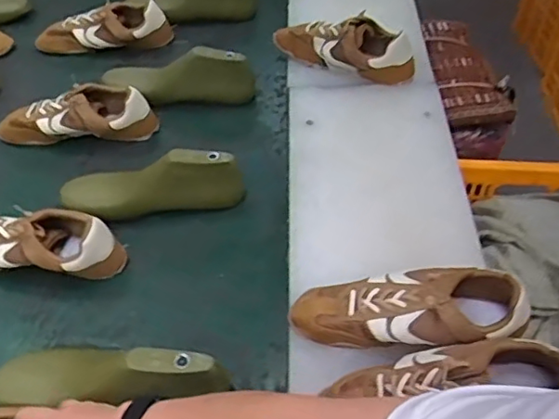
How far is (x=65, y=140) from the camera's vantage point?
3.116 feet

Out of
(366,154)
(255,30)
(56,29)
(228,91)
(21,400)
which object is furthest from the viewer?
(255,30)

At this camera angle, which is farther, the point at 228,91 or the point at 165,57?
the point at 165,57

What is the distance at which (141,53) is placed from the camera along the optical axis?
112.9 cm

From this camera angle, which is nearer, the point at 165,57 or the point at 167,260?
the point at 167,260

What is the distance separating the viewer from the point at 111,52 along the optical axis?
1.120 m

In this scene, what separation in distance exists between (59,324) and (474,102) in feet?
2.894

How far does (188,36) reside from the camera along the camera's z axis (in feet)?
4.034

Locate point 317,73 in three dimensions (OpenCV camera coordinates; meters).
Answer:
(0.065, -0.233, 1.016)

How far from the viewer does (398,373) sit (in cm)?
59.0

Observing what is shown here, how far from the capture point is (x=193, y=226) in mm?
840

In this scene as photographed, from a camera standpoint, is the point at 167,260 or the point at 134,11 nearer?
the point at 167,260

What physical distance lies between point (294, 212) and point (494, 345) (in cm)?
30.9

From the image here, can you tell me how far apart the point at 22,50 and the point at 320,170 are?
697 mm

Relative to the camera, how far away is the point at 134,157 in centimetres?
93.4

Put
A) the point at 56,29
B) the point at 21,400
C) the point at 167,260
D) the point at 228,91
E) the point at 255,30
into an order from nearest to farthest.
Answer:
the point at 21,400, the point at 167,260, the point at 228,91, the point at 56,29, the point at 255,30

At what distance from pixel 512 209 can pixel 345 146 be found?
0.298 meters

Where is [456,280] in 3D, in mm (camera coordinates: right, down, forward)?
(195, 78, 653)

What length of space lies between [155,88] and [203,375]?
58.4cm

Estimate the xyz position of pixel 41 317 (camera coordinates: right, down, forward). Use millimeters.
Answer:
(-303, 138, 753)

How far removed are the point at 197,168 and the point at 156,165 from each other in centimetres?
5.5

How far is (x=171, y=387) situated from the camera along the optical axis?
60.8 cm

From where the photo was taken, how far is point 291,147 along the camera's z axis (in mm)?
897
